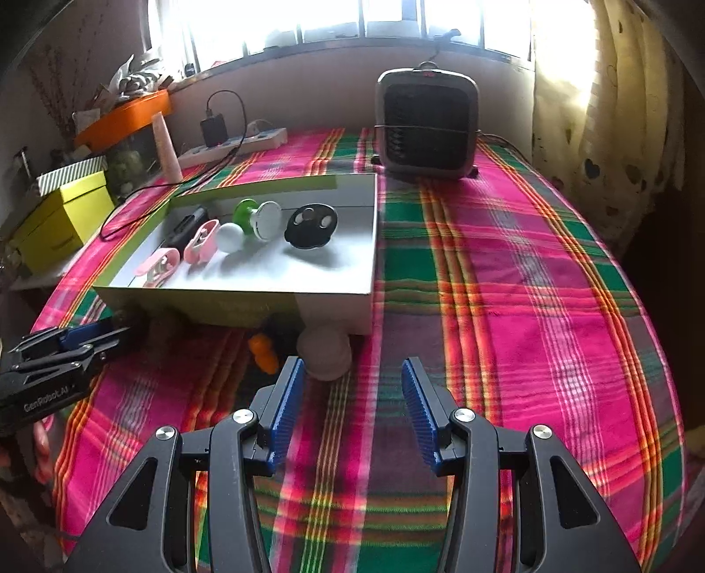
What is the direct line distance between the pale round puck at (325, 355) and the spot at (308, 108)? Reply in plain English.

Straight-line distance, the pale round puck at (325, 355) to the spot at (308, 108): 0.598 m.

What's the z-distance of the orange-and-black toy at (263, 351) from the camera? Reply in plain English.

Measured from the camera, the orange-and-black toy at (263, 351) is 0.133 m away.

How much distance lies between the orange-and-black toy at (263, 351) and the spot at (335, 340), point to point? Reply in plain English.

The Euclidean distance from the orange-and-black toy at (263, 351) to the spot at (335, 340) measures 0.038 m.

What depth would a depth sensor at the camera report for the spot at (335, 340)? Reply in plain English.

The range from the camera to the spot at (335, 340) is 0.133 m.

How much is the distance from the spot at (395, 100) to the spot at (365, 145)? Reply in plain English.

Straight-line distance, the spot at (395, 100) to the spot at (365, 145): 0.171 m.

which of the spot at (395, 100) and the pale round puck at (325, 355) does the camera see from farther away
Reply in plain English.

Out of the spot at (395, 100) and the pale round puck at (325, 355), the one further from the camera is the spot at (395, 100).

is the spot at (308, 108) behind the spot at (435, 82) depth-wise
Reply YES or NO.

YES.

Which is the more faraway one, the spot at (126, 208) or the spot at (551, 227)? Reply in plain English.

Ranking the spot at (126, 208) and the spot at (551, 227) by depth, the farther comes out as the spot at (126, 208).

